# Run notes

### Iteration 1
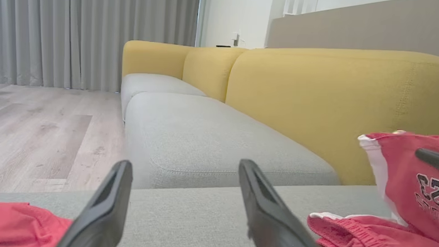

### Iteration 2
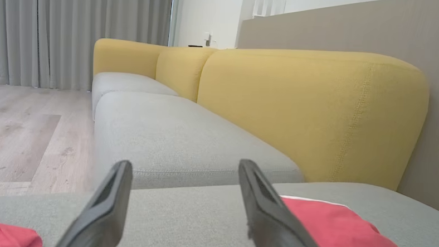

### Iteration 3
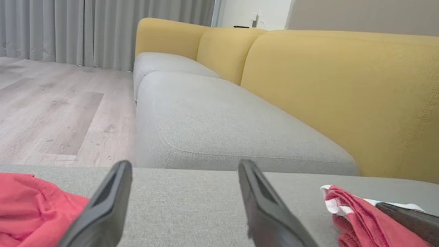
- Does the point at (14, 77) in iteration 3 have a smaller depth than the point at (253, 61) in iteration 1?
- no
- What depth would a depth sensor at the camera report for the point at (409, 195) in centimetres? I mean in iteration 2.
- ~90 cm
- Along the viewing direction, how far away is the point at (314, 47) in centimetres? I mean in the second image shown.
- ~134 cm
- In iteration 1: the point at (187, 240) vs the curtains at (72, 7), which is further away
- the curtains at (72, 7)
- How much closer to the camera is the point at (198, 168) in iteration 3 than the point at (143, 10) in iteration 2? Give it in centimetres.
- 280 cm
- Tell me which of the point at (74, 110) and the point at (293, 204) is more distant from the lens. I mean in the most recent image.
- the point at (74, 110)
